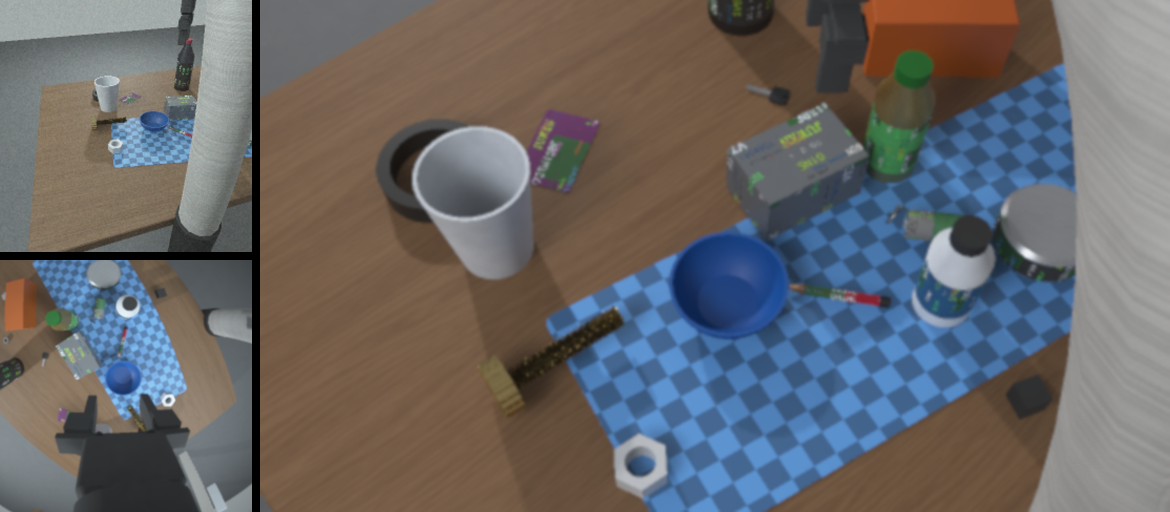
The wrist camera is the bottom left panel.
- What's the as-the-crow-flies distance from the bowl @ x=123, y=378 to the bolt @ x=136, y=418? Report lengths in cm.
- ~13 centimetres
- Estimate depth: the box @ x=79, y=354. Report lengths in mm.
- ~350 millimetres
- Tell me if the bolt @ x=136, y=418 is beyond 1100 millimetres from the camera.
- No
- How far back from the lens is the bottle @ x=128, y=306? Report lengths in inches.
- ~11 inches
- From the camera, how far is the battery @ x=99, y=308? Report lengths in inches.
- ~14 inches
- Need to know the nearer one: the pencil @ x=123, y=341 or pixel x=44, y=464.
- The pencil @ x=123, y=341
